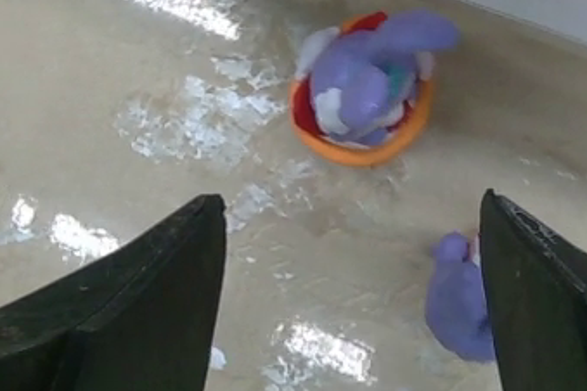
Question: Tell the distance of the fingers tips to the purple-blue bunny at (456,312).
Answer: 0.080 metres.

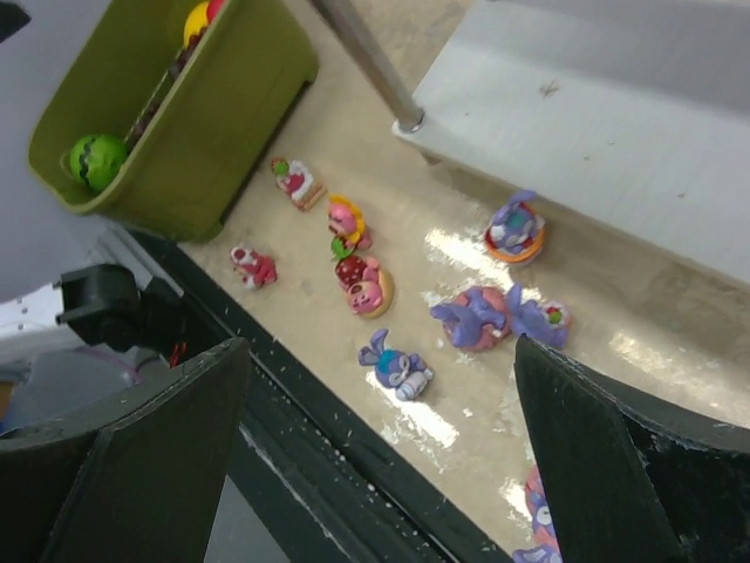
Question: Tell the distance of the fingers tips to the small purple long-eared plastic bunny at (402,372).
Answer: 0.273 metres.

